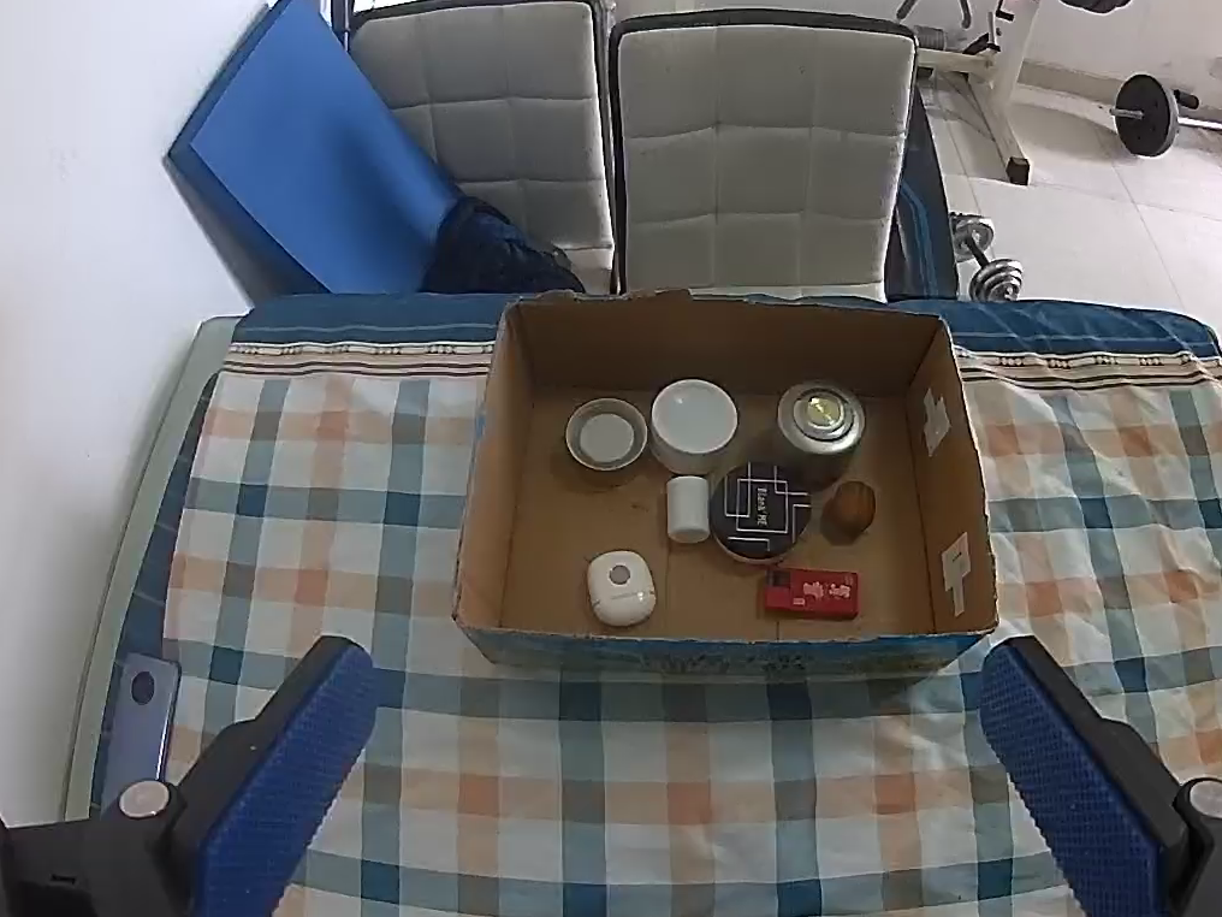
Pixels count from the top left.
Which way should the wooden ball be pushed to move it toward the nearest side edge of the photo, right or left?

Right.

If you flipped this picture across its horizontal axis, on which side of the wooden ball would the phone be: right or left?

Left.

Using pixel coordinates with the origin at the top-left corner, does the phone have a larger x value than the white cylinder located at (688,508)?

No.

If this photo were rotated a quarter turn clockwise, which part would the metal tin located at (820,421) end up in, top or bottom?

Bottom.

